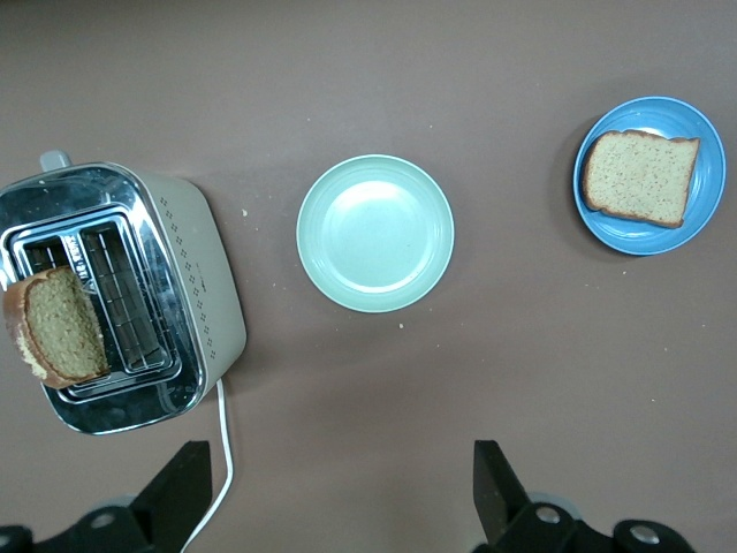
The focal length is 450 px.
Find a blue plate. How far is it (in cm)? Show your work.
Location: (669, 118)
Opposite edges: (649, 97), (649, 254)
Size in the image = 254 − 97 = 157 px
Physical size ≈ 19.6 cm
Distance from the camera = focal length × physical size / size in the image = 450 × 19.6 / 157 = 56.2 cm
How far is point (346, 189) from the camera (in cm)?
56.8
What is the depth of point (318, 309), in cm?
59.7
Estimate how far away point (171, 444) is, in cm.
61.7
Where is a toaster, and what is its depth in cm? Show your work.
Location: (134, 233)
Opposite edges: (76, 165), (165, 418)
Size in the image = √((165 − 76)² + (418 − 165)²) = 268 px
Physical size ≈ 24.2 cm
Distance from the camera = focal length × physical size / size in the image = 450 × 24.2 / 268 = 40.6 cm
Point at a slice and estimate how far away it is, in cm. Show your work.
Location: (638, 172)
Opposite edges: (587, 163), (688, 184)
Size in the image = √((688 − 587)² + (184 − 163)²) = 103 px
Physical size ≈ 13.3 cm
Distance from the camera = focal length × physical size / size in the image = 450 × 13.3 / 103 = 58.1 cm
